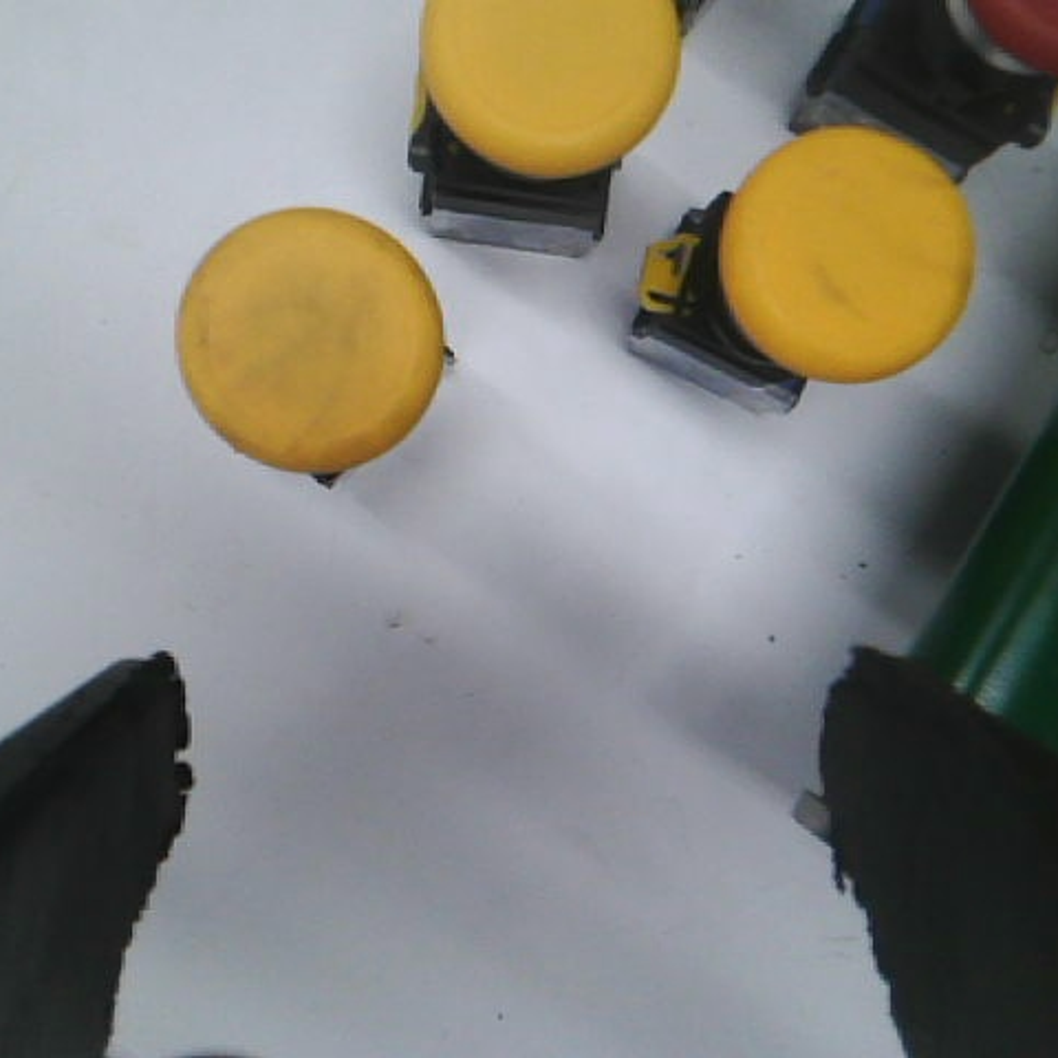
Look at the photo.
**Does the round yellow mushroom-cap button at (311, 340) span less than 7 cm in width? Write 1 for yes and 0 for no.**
1

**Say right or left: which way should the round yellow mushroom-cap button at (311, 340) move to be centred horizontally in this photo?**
Right

